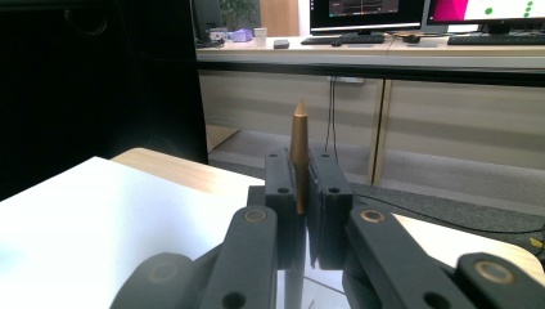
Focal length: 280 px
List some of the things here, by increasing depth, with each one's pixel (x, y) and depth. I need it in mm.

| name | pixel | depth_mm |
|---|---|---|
| black keyboard | [485, 39] | 1197 |
| black computer mouse | [414, 39] | 1331 |
| black keyboard | [352, 39] | 1492 |
| black computer monitor | [327, 17] | 1624 |
| purple box | [242, 35] | 1928 |

